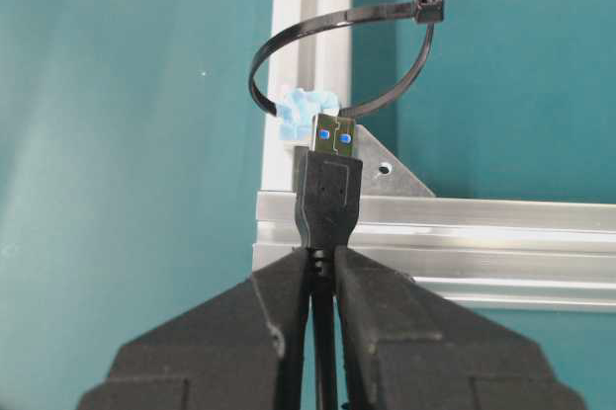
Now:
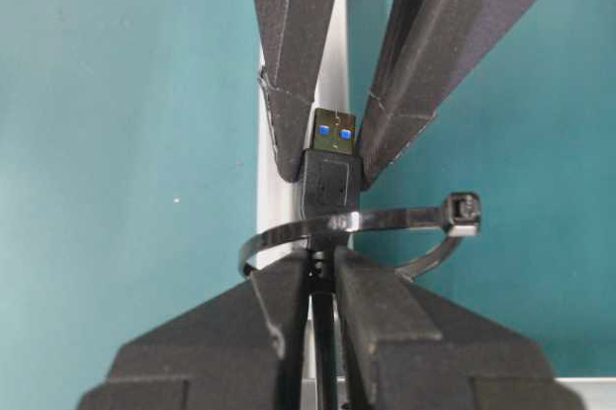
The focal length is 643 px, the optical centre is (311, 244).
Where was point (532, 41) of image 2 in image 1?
out of view
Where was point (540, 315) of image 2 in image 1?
[524, 175]
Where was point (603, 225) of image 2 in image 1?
[587, 103]
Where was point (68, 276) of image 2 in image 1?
[109, 130]
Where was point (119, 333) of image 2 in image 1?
[149, 176]
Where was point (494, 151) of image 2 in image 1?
[489, 40]
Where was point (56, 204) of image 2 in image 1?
[101, 74]
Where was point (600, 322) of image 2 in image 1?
[580, 182]
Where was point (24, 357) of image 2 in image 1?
[68, 192]
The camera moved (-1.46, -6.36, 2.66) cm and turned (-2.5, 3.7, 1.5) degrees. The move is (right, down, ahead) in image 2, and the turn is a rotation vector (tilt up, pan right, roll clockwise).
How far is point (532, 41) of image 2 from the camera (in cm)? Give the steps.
In image 1: out of view, so can't triangulate
Depth ≈ 25.8 cm
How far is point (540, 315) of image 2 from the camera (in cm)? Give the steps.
In image 1: (524, 175)
Lens distortion: small
Corrected for the turn = (524, 175) rotated by (2.5, -3.7, -1.5) degrees = (478, 143)
Parallax in y = 143 - 315 = -172 px
Pixels from centre = 143 - 244 = -101 px
Depth = (focal length × move down - pixels from centre × move ahead) / parallax = (643 × (-6.36) - (-101) × 2.66) / (-172) = (-4089.48 - (-268.66)) / (-172) = -3820.82 / (-172) = 22.2 cm
